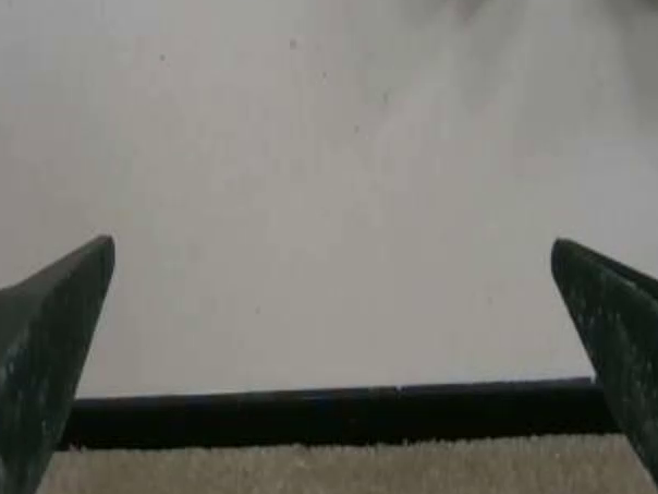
Taking depth into account, what's the distance between the surface at <162, 452> and the surface at <143, 200>? No need to be exact. Answer: 223 millimeters
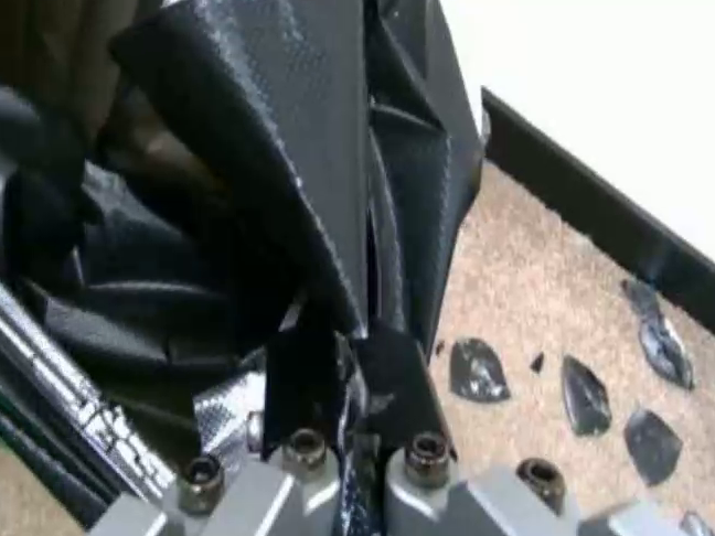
Taking depth into account, what's the distance between the surface at <554, 253> and the surface at <691, 234>? No need to be exact. Answer: 140 millimeters
